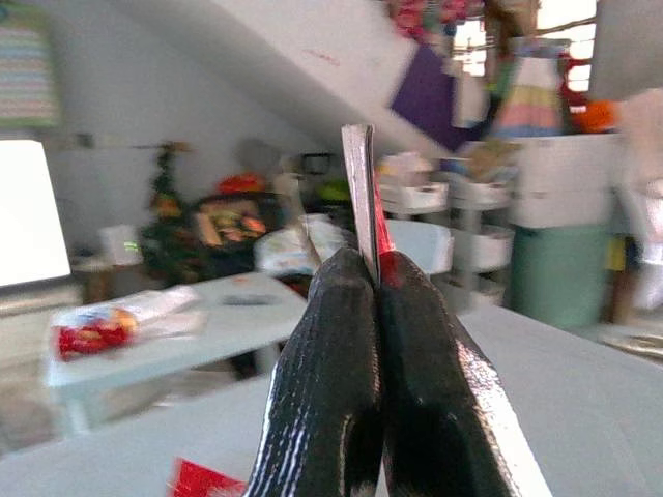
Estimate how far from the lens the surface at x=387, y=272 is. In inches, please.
The surface at x=387, y=272 sits about 3 in away.
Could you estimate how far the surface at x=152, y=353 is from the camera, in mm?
1060 mm or so.
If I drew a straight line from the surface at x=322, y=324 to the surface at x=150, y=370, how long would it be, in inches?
Just about 43 in.
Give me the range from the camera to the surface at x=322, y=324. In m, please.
Its depth is about 0.07 m.
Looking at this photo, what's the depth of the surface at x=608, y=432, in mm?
391 mm from the camera.
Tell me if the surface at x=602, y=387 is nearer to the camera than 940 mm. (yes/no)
yes
